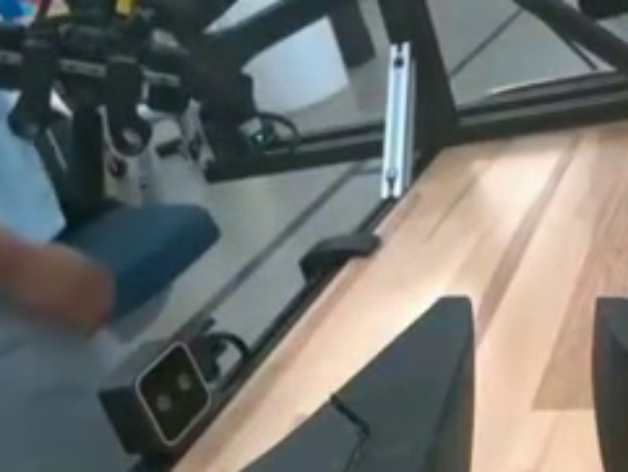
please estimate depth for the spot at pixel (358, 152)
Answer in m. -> 0.85 meters.
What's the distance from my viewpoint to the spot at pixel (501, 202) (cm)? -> Looks like 64 centimeters.
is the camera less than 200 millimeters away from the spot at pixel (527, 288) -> Nope
